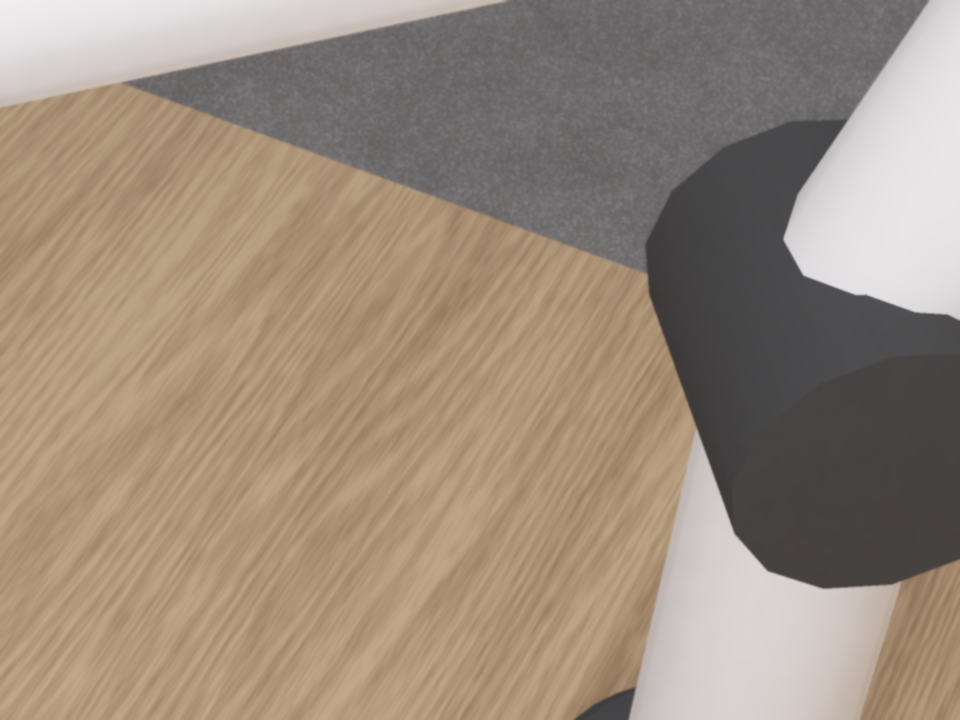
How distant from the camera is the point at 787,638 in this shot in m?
0.69

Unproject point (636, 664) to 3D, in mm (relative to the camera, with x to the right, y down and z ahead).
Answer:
(44, 86, 856)

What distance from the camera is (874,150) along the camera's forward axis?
62.5 centimetres

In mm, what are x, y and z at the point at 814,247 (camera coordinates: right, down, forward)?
(70, -24, 638)

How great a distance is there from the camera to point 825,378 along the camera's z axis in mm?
619

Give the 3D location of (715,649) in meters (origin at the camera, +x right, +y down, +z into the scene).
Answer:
(0.055, 0.067, 0.704)

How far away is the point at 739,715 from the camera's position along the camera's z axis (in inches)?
28.06

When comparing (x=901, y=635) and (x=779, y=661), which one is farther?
(x=901, y=635)

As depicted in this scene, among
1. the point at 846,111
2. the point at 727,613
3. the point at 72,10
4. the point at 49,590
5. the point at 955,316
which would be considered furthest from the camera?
the point at 846,111

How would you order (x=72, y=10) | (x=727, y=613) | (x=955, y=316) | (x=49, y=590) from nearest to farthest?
1. (x=72, y=10)
2. (x=955, y=316)
3. (x=727, y=613)
4. (x=49, y=590)

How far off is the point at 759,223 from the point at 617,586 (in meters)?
0.24

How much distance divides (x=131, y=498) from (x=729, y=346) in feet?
0.94

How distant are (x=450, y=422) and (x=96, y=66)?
39.3 cm

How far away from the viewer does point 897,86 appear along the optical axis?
2.040ft

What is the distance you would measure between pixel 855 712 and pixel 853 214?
0.15m

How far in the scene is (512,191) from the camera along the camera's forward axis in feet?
6.63

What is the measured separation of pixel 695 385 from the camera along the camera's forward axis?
0.66 meters

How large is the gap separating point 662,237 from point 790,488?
73 millimetres

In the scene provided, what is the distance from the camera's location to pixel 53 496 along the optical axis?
87.7cm

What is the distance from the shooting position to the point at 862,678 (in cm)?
71.6

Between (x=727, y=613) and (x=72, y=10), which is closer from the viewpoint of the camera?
(x=72, y=10)

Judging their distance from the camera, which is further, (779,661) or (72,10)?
(779,661)
